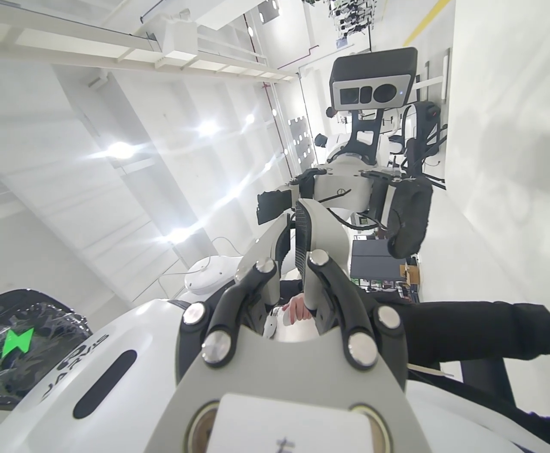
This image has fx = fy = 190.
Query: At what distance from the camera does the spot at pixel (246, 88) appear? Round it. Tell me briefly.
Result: Roughly 5.8 meters from the viewpoint.
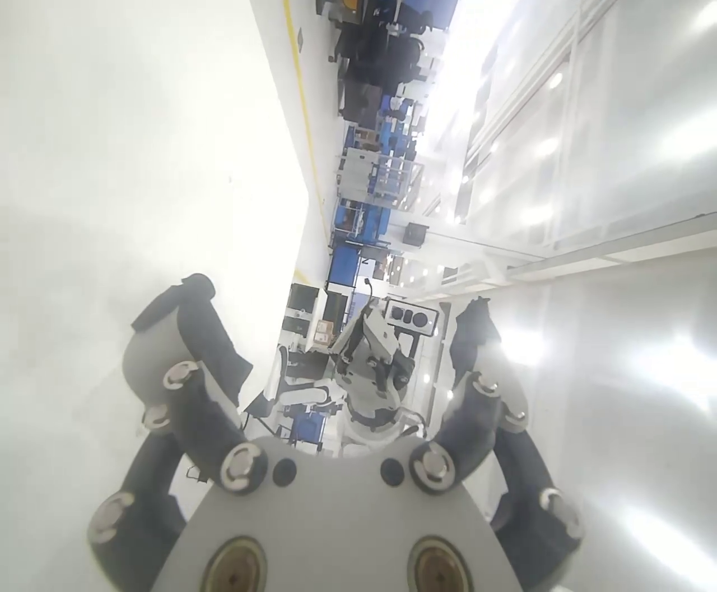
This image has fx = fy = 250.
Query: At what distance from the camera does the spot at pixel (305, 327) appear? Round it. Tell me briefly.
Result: Roughly 2.4 meters from the viewpoint.
